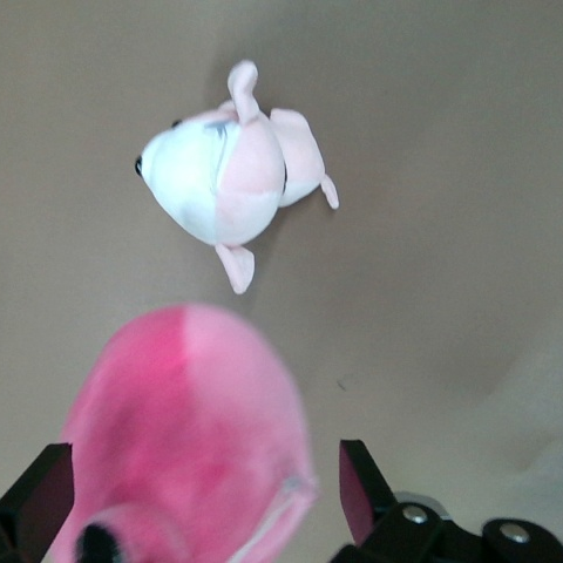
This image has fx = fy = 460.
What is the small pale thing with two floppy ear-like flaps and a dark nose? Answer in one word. Plush
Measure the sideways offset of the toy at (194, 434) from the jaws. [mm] left 7 mm
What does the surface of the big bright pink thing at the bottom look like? Soft and fuzzy, with lighter and darker pink patches
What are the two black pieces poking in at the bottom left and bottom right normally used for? They are gripper jaws, used for grasping and holding objects.
